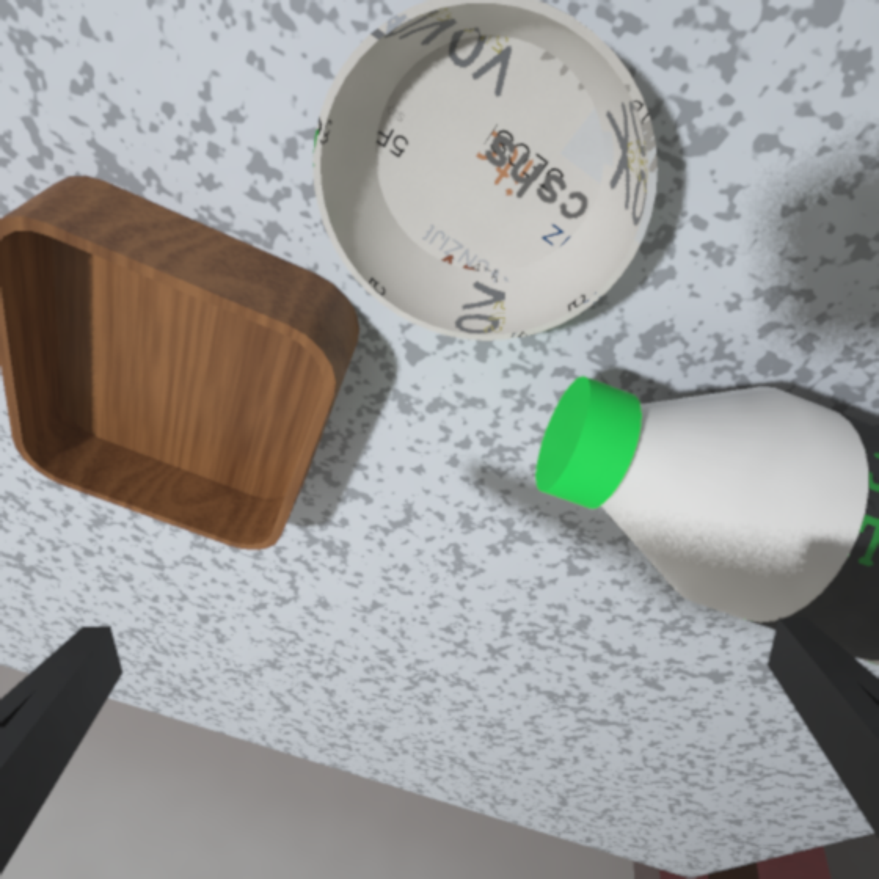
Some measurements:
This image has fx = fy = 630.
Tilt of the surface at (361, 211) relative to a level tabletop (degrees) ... 59°
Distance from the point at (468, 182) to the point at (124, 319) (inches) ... 4 inches
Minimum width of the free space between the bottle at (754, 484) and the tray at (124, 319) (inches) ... 2 inches
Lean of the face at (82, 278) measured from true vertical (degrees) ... 90°
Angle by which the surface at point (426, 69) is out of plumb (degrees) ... 90°
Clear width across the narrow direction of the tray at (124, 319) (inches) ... 3 inches
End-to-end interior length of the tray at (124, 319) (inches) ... 4 inches
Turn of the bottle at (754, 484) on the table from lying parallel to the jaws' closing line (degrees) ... 19°
